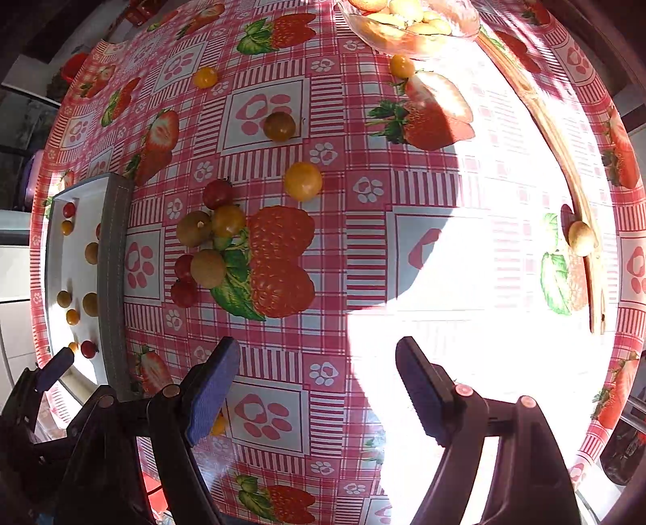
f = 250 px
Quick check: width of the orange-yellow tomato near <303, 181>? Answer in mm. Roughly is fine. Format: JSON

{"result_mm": 23}

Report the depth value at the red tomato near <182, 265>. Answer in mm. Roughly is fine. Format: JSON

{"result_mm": 159}

